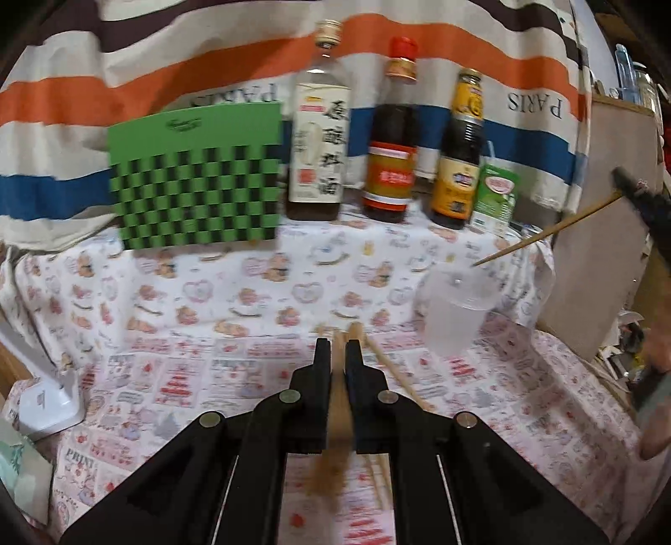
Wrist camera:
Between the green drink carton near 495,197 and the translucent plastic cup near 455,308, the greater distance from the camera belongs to the green drink carton.
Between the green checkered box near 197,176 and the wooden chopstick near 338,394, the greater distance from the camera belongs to the green checkered box.
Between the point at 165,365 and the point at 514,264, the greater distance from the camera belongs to the point at 514,264.
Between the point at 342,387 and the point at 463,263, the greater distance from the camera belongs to the point at 463,263.
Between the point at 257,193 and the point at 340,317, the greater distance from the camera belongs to the point at 340,317.
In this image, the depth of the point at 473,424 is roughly 2.3 in.
